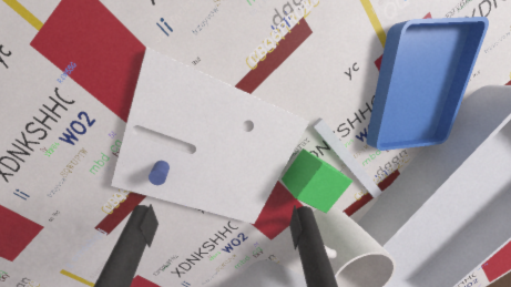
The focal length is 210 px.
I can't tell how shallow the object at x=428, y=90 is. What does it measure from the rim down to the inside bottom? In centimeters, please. 1.4
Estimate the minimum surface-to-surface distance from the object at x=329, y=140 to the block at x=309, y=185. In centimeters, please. 1.3
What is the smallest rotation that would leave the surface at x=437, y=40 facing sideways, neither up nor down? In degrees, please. 90
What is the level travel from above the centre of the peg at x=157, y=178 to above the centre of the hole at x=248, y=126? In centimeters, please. 10.2
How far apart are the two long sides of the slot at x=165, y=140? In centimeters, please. 1.1
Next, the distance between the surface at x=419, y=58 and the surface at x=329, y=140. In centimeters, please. 12.7
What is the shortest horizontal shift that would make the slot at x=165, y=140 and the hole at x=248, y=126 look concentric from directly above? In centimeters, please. 8.6
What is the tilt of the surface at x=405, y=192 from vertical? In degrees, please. 0
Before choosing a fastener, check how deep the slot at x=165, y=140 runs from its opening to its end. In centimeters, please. 0.8
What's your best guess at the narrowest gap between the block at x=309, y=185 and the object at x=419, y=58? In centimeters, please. 5.2
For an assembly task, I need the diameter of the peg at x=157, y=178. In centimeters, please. 1.6
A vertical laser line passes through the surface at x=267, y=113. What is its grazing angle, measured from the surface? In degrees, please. 90
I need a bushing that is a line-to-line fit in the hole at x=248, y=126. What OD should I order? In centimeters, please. 1.3
